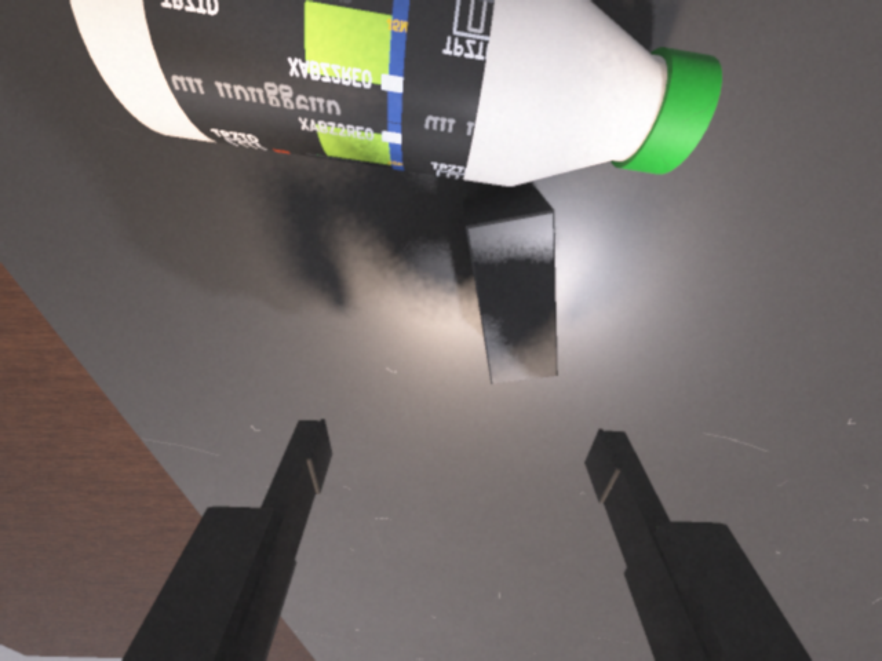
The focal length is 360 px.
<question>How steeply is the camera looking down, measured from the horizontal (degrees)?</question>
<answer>56</answer>
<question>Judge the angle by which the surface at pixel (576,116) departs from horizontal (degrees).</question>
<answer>23</answer>
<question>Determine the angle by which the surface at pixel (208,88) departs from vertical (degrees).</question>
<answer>69</answer>
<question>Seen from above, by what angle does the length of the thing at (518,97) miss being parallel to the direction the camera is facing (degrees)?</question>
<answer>85</answer>
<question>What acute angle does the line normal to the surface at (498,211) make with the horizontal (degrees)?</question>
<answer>0</answer>
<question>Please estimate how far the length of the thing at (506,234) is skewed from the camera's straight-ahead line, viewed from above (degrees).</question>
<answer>14</answer>
